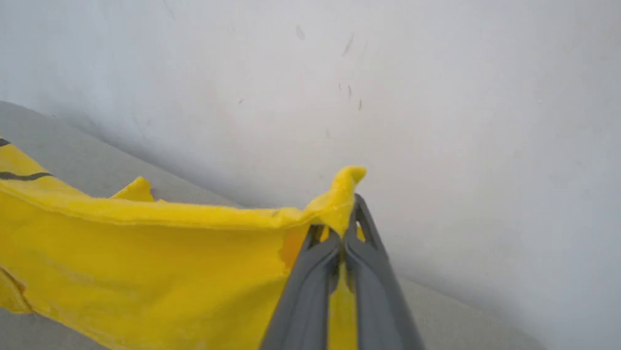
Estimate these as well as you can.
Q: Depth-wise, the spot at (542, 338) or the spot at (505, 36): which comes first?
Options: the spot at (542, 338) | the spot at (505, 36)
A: the spot at (505, 36)
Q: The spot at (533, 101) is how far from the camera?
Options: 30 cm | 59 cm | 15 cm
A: 30 cm
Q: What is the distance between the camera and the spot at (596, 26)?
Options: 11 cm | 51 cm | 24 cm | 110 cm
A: 24 cm
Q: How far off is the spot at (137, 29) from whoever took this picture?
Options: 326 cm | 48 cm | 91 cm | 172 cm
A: 48 cm
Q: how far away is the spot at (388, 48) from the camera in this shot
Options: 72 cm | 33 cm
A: 33 cm
